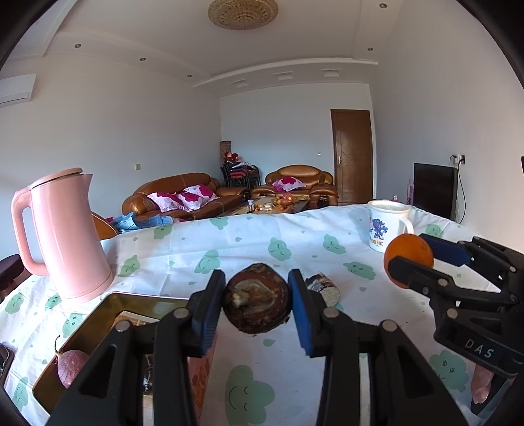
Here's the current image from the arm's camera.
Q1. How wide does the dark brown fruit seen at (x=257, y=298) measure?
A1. 3.7 centimeters

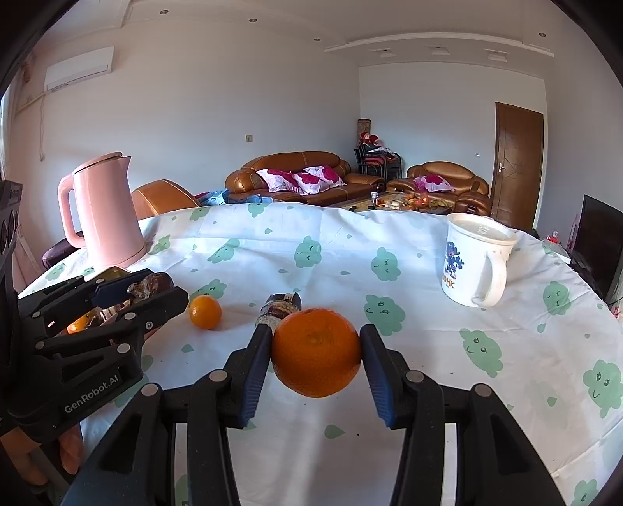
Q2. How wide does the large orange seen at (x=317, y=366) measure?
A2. 4.2 centimeters

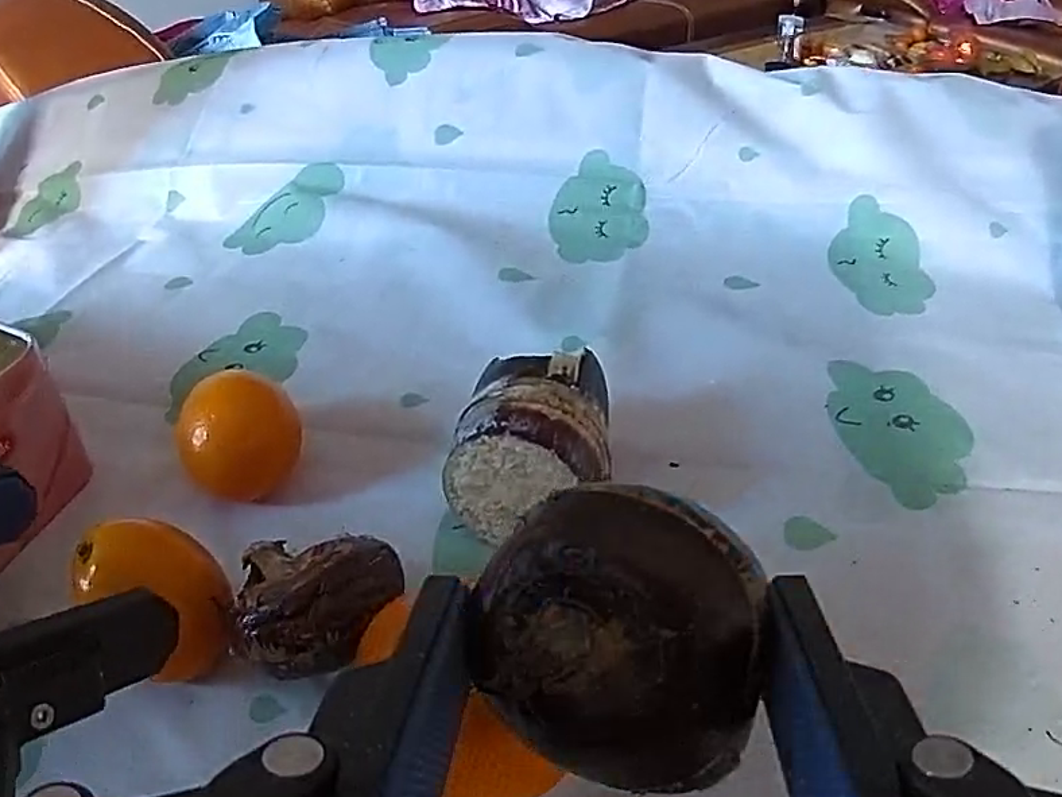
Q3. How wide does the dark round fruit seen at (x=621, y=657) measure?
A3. 4.2 centimeters

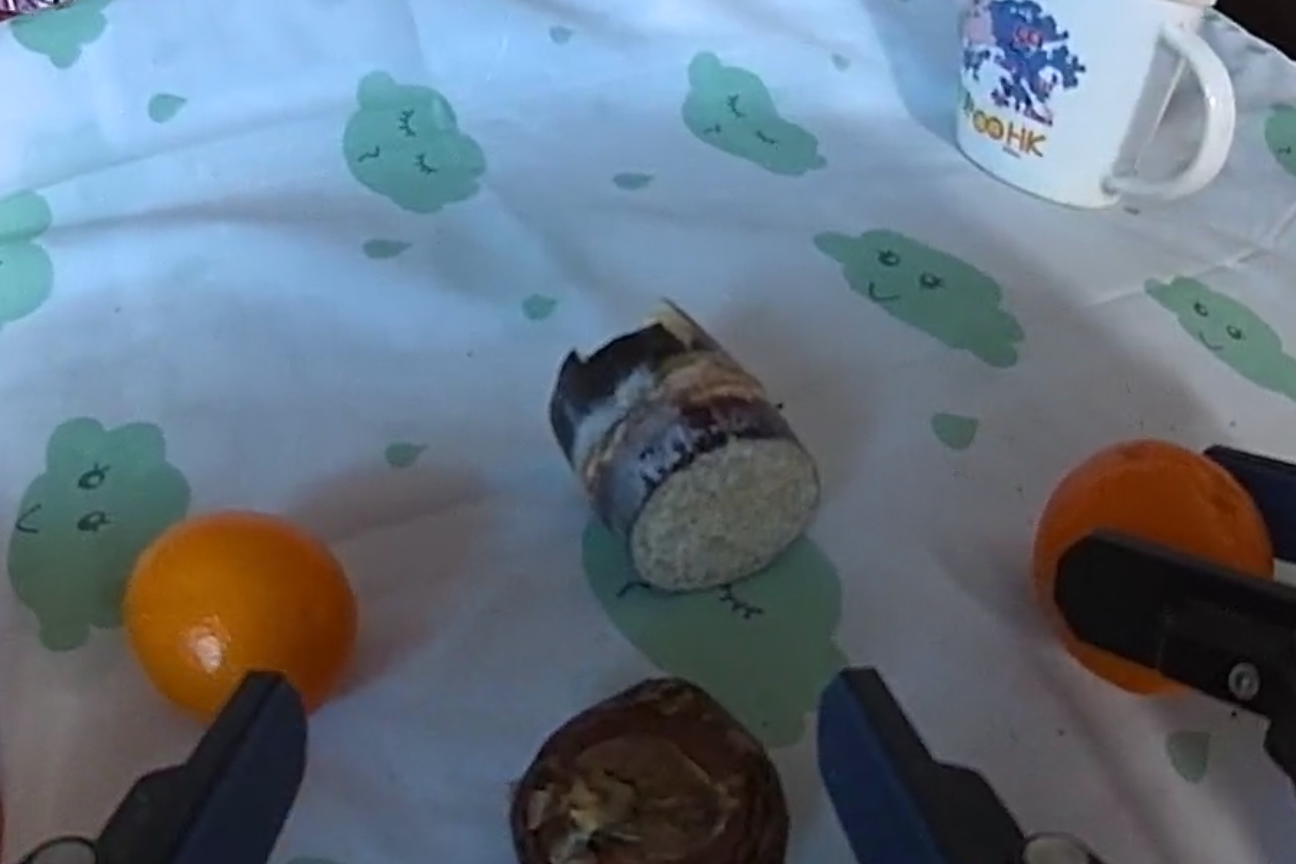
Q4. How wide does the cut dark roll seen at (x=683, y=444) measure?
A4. 3.7 centimeters

